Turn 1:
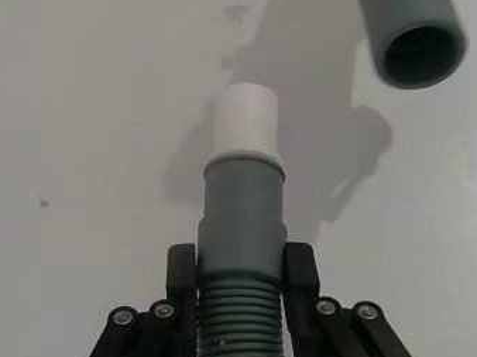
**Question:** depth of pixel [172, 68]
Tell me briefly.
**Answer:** Estimated at 380mm.

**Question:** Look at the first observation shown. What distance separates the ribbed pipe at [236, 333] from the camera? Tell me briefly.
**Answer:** About 142mm from the camera.

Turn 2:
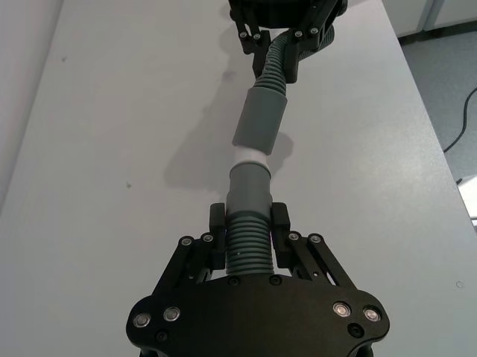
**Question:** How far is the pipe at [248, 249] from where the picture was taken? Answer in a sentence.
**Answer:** It's about 152mm away.

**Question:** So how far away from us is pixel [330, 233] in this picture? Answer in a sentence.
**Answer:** The camera is 267mm from pixel [330, 233].

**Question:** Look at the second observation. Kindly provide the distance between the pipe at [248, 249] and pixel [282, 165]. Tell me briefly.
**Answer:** Roughly 169mm.

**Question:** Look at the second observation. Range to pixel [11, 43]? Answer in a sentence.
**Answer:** The camera is 424mm from pixel [11, 43].

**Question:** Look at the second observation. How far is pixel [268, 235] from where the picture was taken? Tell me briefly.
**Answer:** Maybe 159mm.

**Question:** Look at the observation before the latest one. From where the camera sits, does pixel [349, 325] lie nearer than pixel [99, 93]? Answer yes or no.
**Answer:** Yes.

